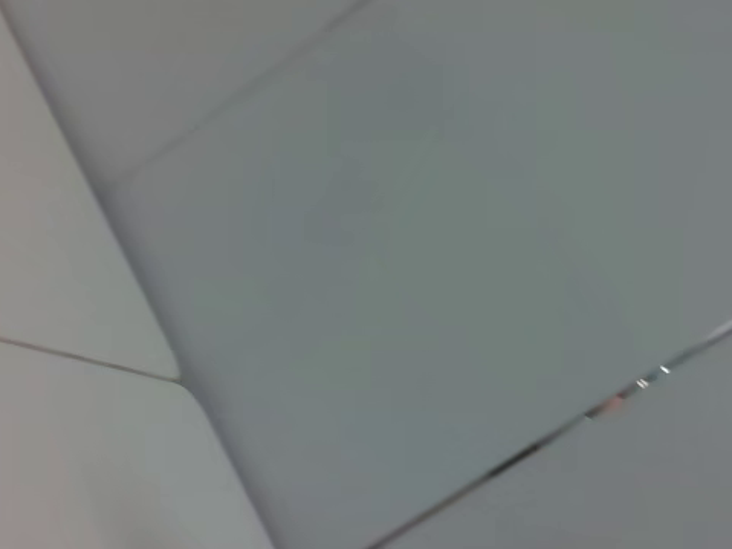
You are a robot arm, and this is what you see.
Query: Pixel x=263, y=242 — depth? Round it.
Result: 31 inches
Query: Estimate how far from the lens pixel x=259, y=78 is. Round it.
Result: 32 inches
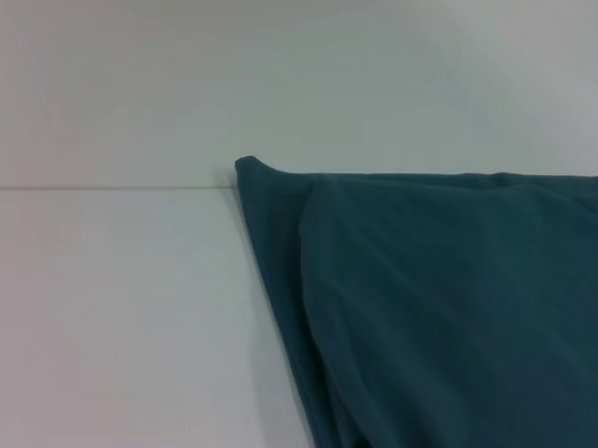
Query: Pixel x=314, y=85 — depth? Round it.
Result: 18 inches
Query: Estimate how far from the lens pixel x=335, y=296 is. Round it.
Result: 11 inches
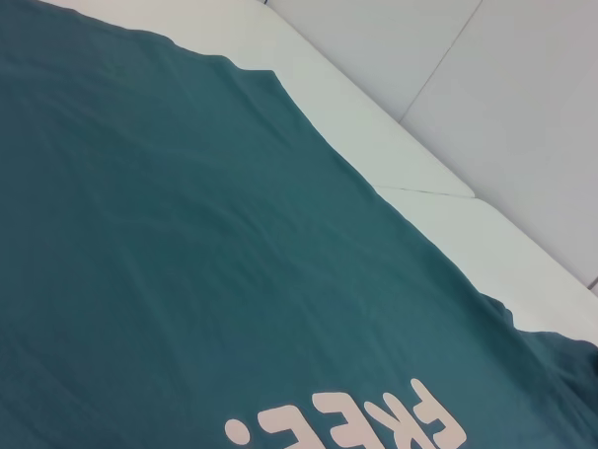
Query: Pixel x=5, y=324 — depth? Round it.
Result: 10 inches
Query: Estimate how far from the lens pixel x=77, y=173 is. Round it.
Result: 15 inches
